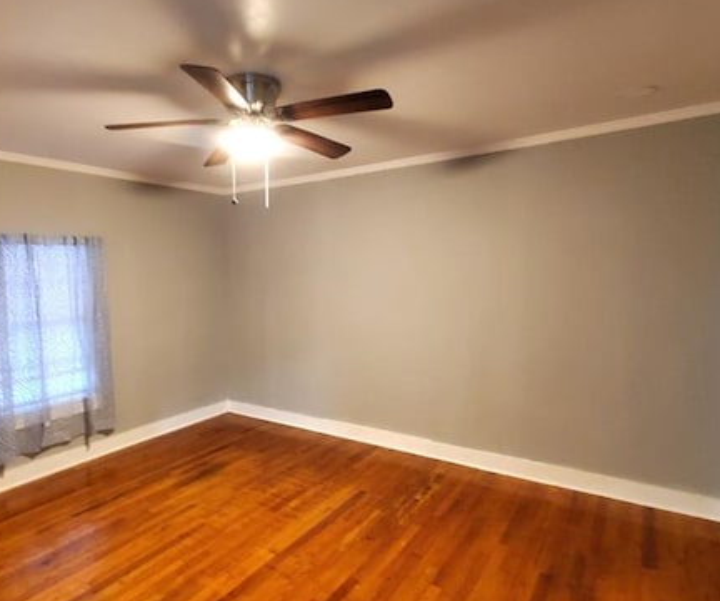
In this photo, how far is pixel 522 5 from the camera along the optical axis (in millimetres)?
1662

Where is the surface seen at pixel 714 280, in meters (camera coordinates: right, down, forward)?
(1.96, -0.10, 2.81)

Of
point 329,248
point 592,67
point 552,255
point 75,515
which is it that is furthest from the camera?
point 329,248

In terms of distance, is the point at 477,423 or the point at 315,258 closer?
the point at 477,423

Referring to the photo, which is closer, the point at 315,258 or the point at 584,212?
the point at 584,212

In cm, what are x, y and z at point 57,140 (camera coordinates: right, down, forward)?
(-190, -100, 282)

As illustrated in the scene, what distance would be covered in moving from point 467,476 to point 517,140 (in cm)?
234

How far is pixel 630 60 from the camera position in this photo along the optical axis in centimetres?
214

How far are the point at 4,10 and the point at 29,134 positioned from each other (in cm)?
145

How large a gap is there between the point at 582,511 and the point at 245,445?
8.25 ft

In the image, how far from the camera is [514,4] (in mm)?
1650

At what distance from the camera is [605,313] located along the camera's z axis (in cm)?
308

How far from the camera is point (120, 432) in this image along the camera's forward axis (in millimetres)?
3729

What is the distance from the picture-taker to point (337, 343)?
413cm

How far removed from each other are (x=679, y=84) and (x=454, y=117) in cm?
105

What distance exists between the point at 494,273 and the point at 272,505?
2.17m

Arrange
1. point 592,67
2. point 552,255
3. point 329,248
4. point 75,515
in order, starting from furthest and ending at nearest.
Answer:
point 329,248
point 552,255
point 75,515
point 592,67

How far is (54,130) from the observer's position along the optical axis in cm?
263

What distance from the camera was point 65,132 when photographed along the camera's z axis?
2674mm

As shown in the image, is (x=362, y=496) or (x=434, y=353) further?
(x=434, y=353)

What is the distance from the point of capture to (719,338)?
2.80 metres

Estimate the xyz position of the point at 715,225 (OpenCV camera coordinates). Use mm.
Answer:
(1951, -406, 2795)

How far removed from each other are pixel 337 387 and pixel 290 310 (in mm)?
844
